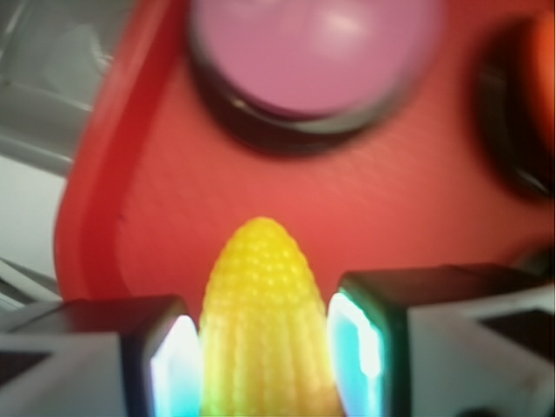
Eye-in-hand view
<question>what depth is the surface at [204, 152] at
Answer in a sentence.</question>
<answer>From where the picture was taken, the surface at [204, 152] is about 11.3cm away.</answer>
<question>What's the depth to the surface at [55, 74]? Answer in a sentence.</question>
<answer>The range from the camera to the surface at [55, 74] is 11.9cm.</answer>
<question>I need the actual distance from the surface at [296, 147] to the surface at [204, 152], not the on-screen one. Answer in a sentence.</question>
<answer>distance from the surface at [296, 147] to the surface at [204, 152] is roughly 3.6cm</answer>
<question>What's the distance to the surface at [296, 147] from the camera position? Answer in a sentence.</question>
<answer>The distance between the camera and the surface at [296, 147] comes out to 11.3cm.</answer>
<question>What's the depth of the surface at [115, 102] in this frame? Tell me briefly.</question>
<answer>From the lens, the surface at [115, 102] is about 9.7cm away.</answer>
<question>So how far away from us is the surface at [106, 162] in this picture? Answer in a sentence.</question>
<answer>In this image, the depth of the surface at [106, 162] is roughly 10.1cm.</answer>
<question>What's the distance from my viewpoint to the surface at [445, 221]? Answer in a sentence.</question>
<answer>Relative to the camera, the surface at [445, 221] sits at a depth of 11.7cm.</answer>
